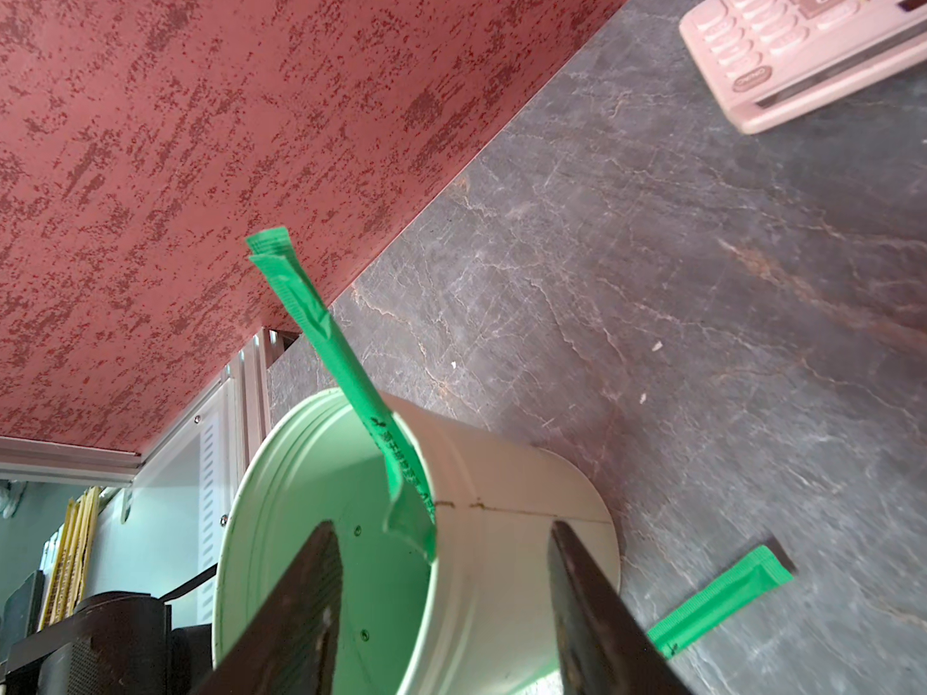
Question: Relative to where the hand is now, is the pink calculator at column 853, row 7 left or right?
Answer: right

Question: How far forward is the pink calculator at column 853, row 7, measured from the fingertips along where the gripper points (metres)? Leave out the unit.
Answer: 0.200

